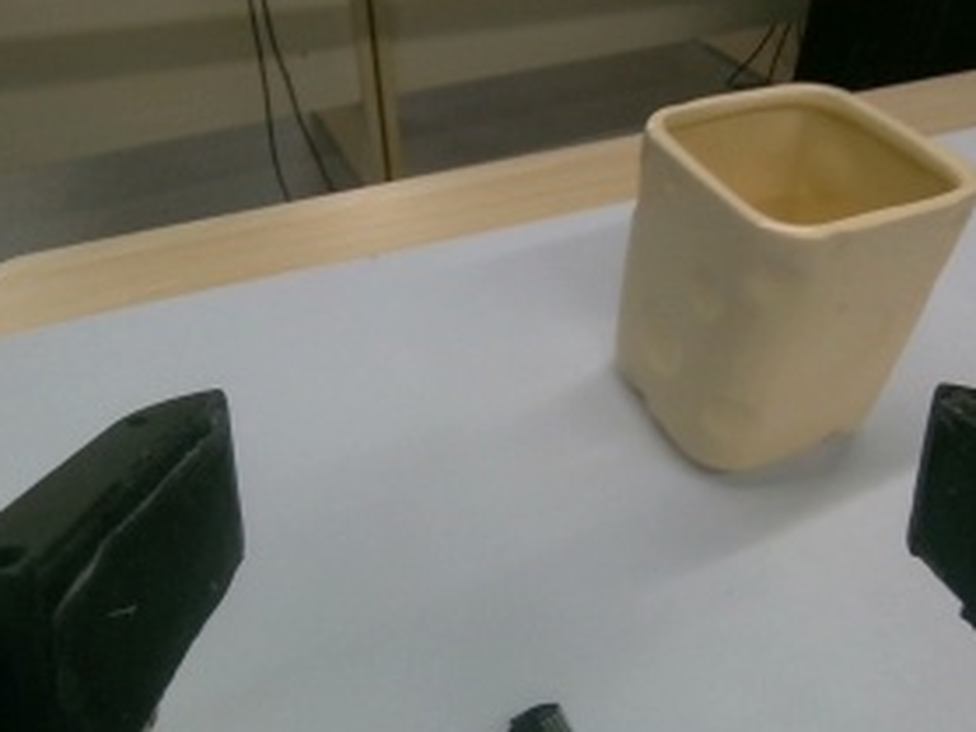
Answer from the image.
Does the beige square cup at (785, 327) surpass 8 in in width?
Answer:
No.
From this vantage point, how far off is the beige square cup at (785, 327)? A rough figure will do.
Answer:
Close to 0.22 m.
